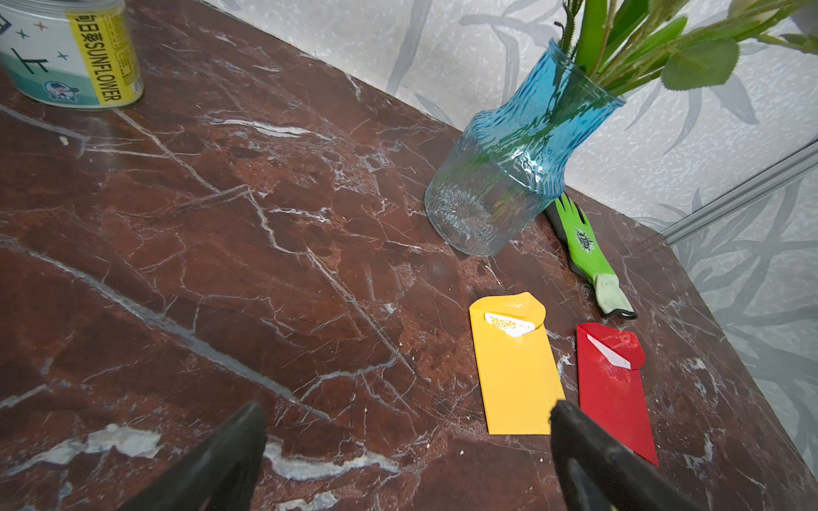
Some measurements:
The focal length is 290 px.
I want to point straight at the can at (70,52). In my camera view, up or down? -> up
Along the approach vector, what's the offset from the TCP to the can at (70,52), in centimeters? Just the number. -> 18.3
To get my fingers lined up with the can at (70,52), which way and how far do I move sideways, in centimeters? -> 24.2 left
